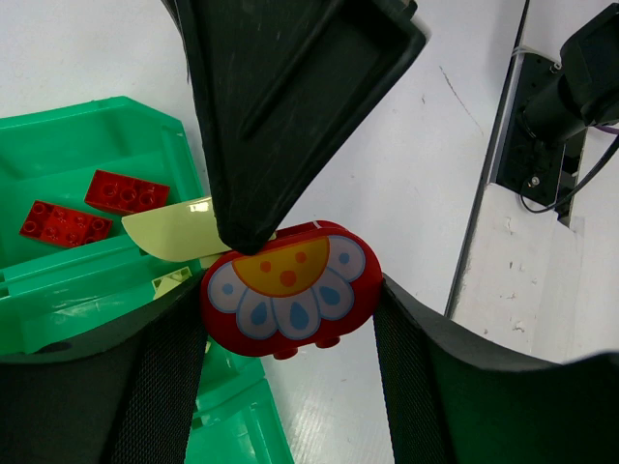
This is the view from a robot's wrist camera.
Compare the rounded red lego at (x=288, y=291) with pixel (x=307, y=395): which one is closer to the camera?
The rounded red lego at (x=288, y=291) is the nearer one.
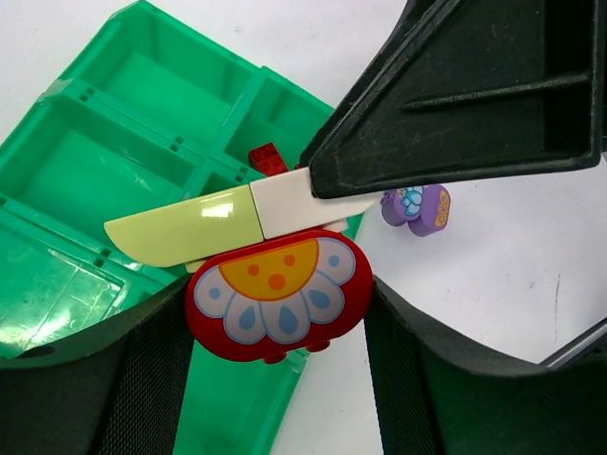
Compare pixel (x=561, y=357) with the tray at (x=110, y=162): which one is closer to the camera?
The tray at (x=110, y=162) is the nearer one.
